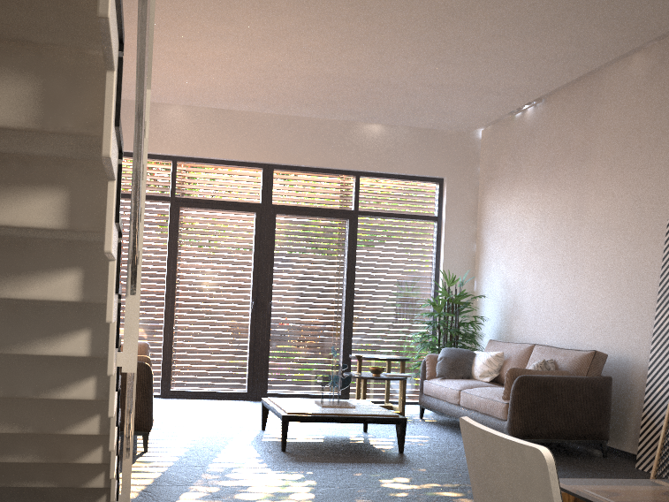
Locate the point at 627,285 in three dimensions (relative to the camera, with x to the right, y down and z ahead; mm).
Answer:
(2556, 304, 7012)

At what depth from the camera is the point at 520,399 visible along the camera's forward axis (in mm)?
6532

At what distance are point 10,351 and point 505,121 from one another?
8098 millimetres

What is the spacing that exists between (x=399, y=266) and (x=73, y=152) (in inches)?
333

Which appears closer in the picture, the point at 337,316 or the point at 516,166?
the point at 516,166

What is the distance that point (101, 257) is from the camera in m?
2.12

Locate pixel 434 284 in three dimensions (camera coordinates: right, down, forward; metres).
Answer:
(1.27, 0.43, 10.10)

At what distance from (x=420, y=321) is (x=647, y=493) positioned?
26.5 ft

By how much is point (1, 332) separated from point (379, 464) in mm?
4042

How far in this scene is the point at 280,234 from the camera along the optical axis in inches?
383

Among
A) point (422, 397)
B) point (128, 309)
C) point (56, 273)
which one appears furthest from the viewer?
point (422, 397)

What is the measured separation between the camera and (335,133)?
32.1ft

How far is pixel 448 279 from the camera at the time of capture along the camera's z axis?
10038mm

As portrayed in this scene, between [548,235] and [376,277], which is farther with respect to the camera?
[376,277]

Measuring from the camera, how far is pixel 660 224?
21.8 ft

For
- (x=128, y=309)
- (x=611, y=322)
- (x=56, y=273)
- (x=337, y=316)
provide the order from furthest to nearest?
(x=337, y=316), (x=611, y=322), (x=128, y=309), (x=56, y=273)

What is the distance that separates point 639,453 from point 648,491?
4.70 meters

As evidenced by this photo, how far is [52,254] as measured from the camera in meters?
2.09

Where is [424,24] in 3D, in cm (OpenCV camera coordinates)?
(70, -177, 630)

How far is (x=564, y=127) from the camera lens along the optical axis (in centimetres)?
827

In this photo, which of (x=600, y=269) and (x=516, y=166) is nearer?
(x=600, y=269)

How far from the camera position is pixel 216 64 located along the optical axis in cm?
746

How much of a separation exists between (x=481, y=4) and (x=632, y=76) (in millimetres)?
2065
